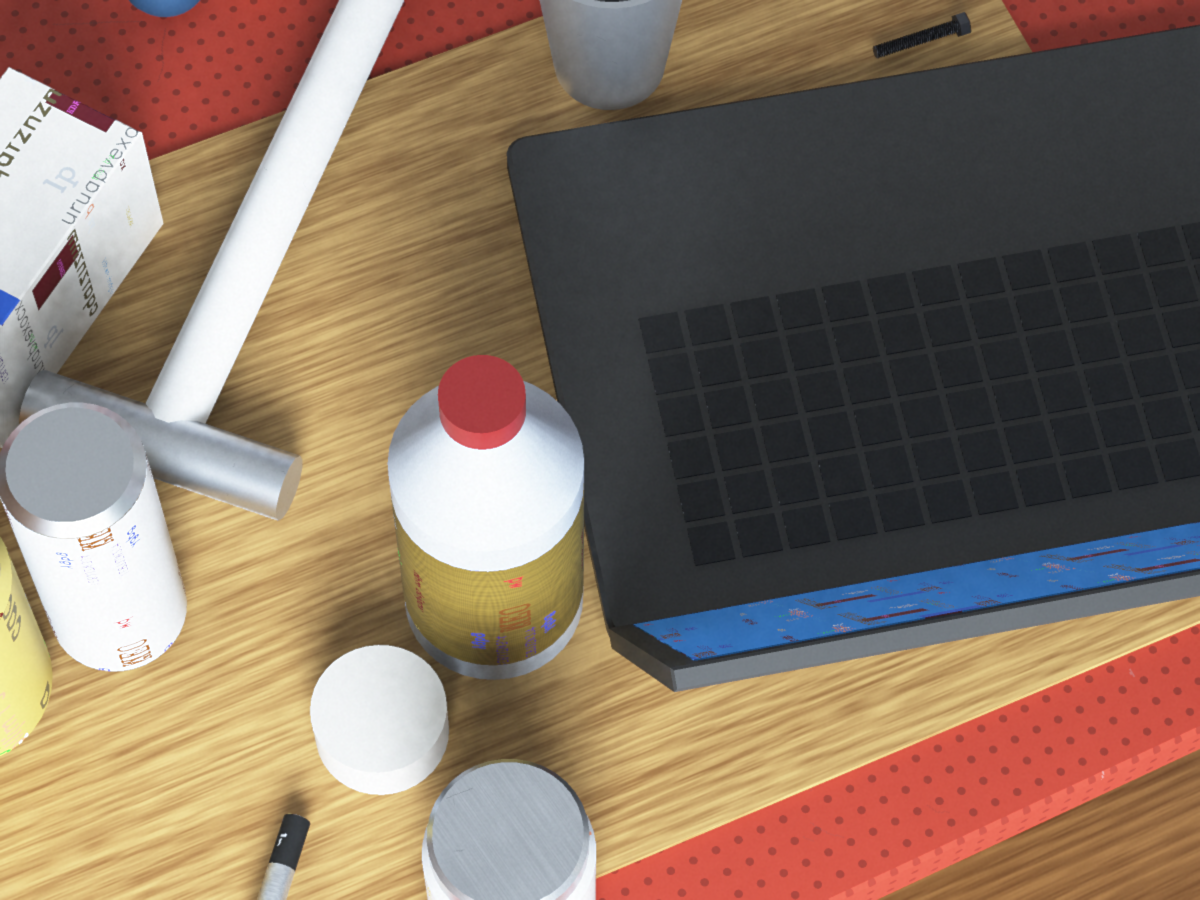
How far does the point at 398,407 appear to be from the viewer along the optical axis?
125.2 centimetres

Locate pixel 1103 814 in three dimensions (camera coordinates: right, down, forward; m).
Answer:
(0.321, 0.232, 1.976)

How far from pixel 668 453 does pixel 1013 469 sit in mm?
137

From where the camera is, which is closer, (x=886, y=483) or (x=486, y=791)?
(x=486, y=791)

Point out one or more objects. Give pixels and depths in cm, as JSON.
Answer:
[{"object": "cap", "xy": [380, 719], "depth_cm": 116.7}, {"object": "laptop", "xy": [880, 355], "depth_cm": 125.0}]

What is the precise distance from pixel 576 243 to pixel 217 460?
176 mm

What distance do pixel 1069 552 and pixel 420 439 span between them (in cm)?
25.7

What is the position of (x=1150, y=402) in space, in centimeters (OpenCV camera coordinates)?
(22.0, -1.9, 124.1)

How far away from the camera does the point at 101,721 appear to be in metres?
1.192

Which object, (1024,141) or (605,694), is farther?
(1024,141)

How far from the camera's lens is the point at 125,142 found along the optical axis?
1220 millimetres

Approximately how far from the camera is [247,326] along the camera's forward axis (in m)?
1.250

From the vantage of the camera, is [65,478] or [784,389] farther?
[784,389]

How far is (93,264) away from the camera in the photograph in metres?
1.240

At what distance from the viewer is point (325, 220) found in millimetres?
1289

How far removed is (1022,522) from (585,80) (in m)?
0.261

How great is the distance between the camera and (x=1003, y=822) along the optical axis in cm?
118.2

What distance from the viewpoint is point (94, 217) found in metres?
1.219
